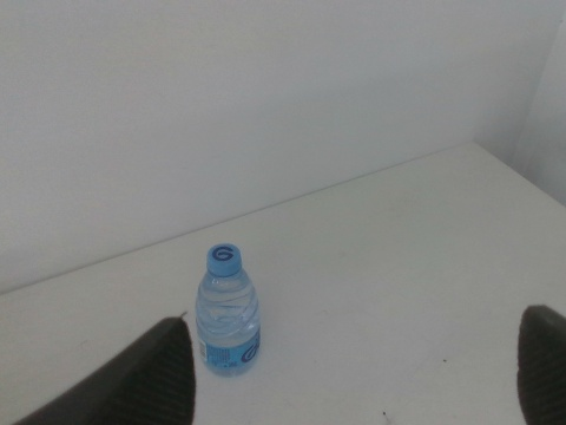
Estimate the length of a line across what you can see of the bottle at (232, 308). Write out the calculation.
Real size ≈ 6.4 cm
Endpoints: (196, 312), (257, 307)
Size in pixels = √((257 − 196)² + (312 − 307)²) = 61 px
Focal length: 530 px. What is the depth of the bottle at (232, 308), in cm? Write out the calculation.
Depth = focal length × real size ÷ size in pixels = 530 × 6.4 ÷ 61 = 55.6 cm
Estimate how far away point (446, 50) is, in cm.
81.5
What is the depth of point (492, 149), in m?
1.05
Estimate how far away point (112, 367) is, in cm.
9.3
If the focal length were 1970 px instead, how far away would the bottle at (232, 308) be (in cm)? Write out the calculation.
Depth = focal length × real size ÷ size in pixels = 1970 × 6.4 ÷ 61 = 206.7 cm
